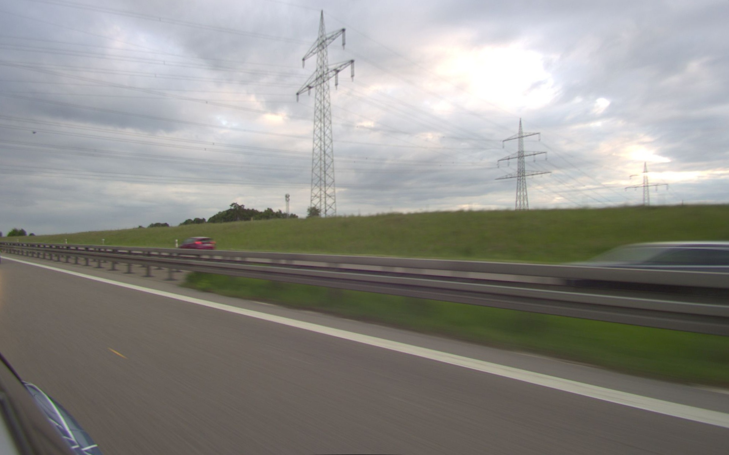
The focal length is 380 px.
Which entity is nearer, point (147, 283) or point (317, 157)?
point (147, 283)

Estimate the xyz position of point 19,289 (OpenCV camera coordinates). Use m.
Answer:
(-9.39, 1.70, 10.47)

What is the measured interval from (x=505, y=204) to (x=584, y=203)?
6364mm

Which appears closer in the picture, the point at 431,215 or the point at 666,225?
the point at 666,225

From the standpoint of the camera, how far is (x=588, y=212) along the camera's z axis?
28526mm

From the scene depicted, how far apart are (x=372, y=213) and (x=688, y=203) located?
28577mm

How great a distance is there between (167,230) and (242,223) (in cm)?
1941

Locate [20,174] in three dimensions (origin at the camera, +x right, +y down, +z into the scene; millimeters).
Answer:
(-67982, -10040, 76052)

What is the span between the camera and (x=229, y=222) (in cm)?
6758

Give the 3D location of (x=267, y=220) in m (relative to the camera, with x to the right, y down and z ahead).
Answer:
(-13.95, -0.88, 57.98)

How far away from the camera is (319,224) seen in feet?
148

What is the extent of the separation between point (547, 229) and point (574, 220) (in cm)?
222

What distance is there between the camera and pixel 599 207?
2938cm

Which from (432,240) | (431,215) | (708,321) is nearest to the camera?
(708,321)

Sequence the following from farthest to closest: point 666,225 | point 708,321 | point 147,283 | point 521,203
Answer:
point 521,203 → point 666,225 → point 147,283 → point 708,321

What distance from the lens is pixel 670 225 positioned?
71.4 ft

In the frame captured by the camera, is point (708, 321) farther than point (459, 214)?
No

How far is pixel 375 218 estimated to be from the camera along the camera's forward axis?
42290 millimetres

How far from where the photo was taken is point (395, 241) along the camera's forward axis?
31.5 metres

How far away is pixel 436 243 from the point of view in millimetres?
27919

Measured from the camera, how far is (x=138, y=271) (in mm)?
17368

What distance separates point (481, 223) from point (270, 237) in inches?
927

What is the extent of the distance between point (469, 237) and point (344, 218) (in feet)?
61.5
